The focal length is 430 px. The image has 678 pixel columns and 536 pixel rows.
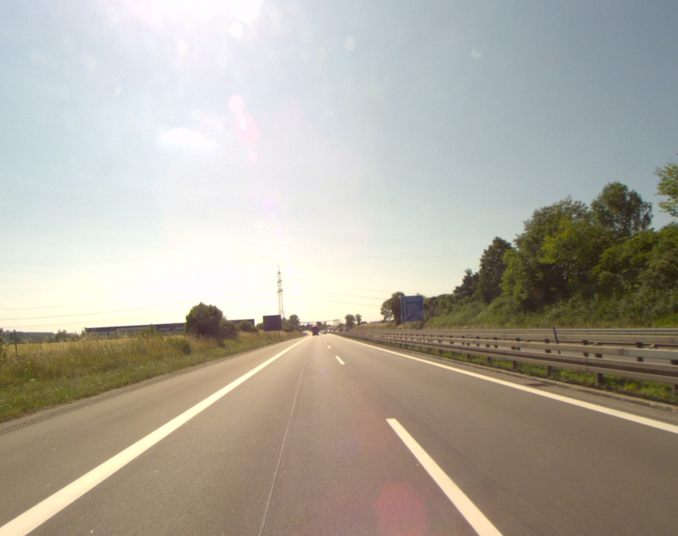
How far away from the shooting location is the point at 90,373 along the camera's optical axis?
596 inches

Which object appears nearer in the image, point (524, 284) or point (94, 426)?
point (94, 426)

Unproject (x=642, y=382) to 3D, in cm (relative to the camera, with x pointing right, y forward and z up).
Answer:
(534, 776, -207)

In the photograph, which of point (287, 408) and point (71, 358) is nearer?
point (287, 408)

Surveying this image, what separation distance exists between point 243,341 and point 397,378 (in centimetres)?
3804

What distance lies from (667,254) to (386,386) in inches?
1260

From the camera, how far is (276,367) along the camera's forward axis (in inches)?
748

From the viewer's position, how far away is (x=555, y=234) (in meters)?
47.8

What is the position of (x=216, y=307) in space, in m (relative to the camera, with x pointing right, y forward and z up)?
(-12.18, 41.40, -4.03)

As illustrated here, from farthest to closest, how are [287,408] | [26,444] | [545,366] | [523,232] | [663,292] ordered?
[523,232], [663,292], [545,366], [287,408], [26,444]

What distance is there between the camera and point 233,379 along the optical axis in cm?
1443

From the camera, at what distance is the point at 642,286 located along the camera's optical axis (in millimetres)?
35220

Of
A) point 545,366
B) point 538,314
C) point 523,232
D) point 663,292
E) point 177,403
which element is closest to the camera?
point 177,403

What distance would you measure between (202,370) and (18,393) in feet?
26.1

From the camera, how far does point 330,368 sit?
1743 centimetres

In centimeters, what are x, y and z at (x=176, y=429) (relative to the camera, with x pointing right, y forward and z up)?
(-286, 700, -282)

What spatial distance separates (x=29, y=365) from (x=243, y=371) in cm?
753

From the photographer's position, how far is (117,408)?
30.3ft

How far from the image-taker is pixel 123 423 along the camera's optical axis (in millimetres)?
7530

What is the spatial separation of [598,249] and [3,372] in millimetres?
49605

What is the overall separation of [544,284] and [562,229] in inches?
330

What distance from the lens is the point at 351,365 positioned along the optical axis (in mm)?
18449

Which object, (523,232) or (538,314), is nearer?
(538,314)
